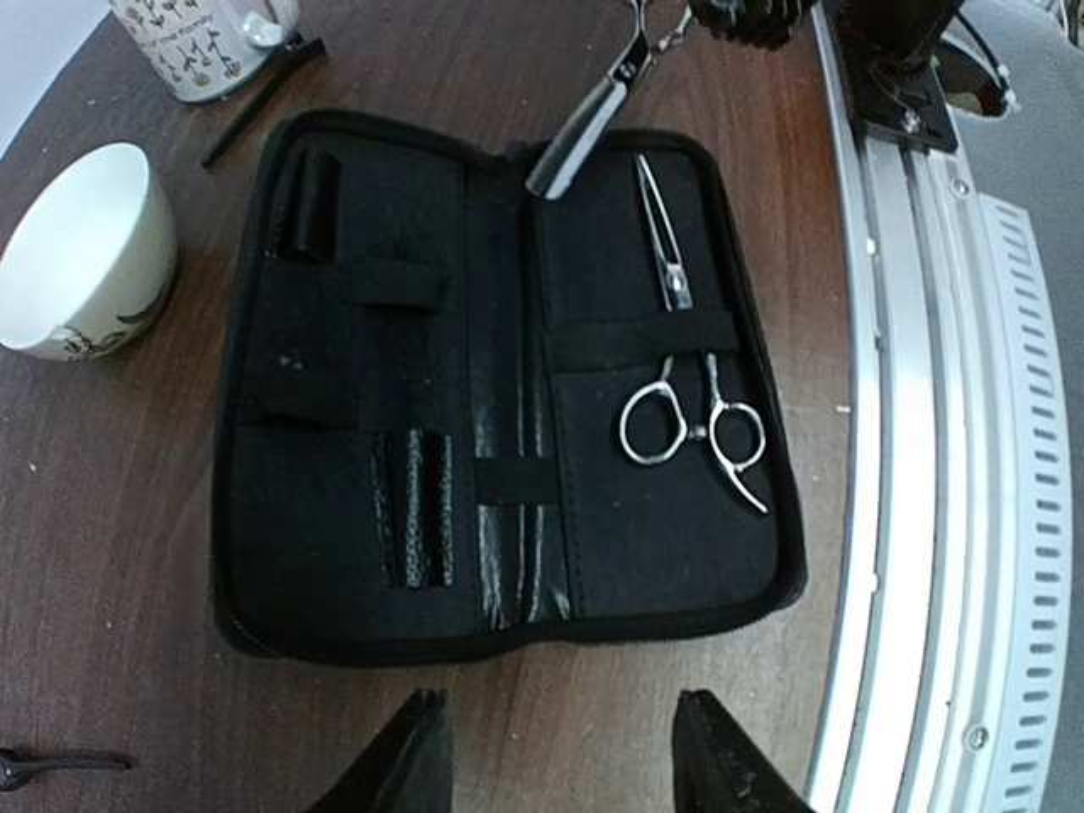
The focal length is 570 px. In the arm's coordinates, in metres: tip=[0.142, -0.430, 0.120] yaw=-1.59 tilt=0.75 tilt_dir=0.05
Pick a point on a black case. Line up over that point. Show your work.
Black case: at (431, 498)
Going straight down, the gripper lands at: (579, 663)
Gap right in the picture ≈ -0.050 m
Gap up in the picture ≈ 0.057 m
Picture right, in the arm's axes = (cos(yaw), sin(yaw)) = (cos(-1.59), sin(-1.59)) = (-0.019, -1.000)
Picture up, in the arm's axes = (-sin(yaw), cos(yaw)) = (1.000, -0.019)
Move = gap right × picture right + gap up × picture up = -0.050 × (-0.019, -1.000) + 0.057 × (1.000, -0.019) = (0.058, 0.049) m
New position = tip + move = (0.142, -0.430) + (0.058, 0.049) = (0.200, -0.381) m
Distance to move = √(0.058² + 0.049²) = 0.076 m
Already lined up (within 0.02 m)? 0.076 ≥ 0.02, so no
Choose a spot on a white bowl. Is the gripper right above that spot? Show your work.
White bowl: at (80, 224)
Going straight down, the gripper lands at: (579, 663)
Gap right in the picture ≈ -0.274 m
Gap up in the picture ≈ 0.196 m
Picture right, in the arm's axes = (cos(yaw), sin(yaw)) = (cos(-1.59), sin(-1.59)) = (-0.019, -1.000)
Picture up, in the arm's axes = (-sin(yaw), cos(yaw)) = (1.000, -0.019)
Move = gap right × picture right + gap up × picture up = -0.274 × (-0.019, -1.000) + 0.196 × (1.000, -0.019) = (0.201, 0.270) m
New position = tip + move = (0.142, -0.430) + (0.201, 0.270) = (0.343, -0.160) m
Distance to move = √(0.201² + 0.270²) = 0.337 m
Lined up (within 0.02 m)? 0.337 ≥ 0.02, so no
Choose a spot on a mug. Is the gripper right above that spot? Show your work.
Mug: at (205, 46)
Going straight down, the gripper lands at: (579, 663)
Gap right in the picture ≈ -0.226 m
Gap up in the picture ≈ 0.322 m
Picture right, in the arm's axes = (cos(yaw), sin(yaw)) = (cos(-1.59), sin(-1.59)) = (-0.019, -1.000)
Picture up, in the arm's axes = (-sin(yaw), cos(yaw)) = (1.000, -0.019)
Move = gap right × picture right + gap up × picture up = -0.226 × (-0.019, -1.000) + 0.322 × (1.000, -0.019) = (0.326, 0.220) m
New position = tip + move = (0.142, -0.430) + (0.326, 0.220) = (0.468, -0.210) m
Distance to move = √(0.326² + 0.220²) = 0.393 m
Lined up (within 0.02 m)? 0.393 ≥ 0.02, so no
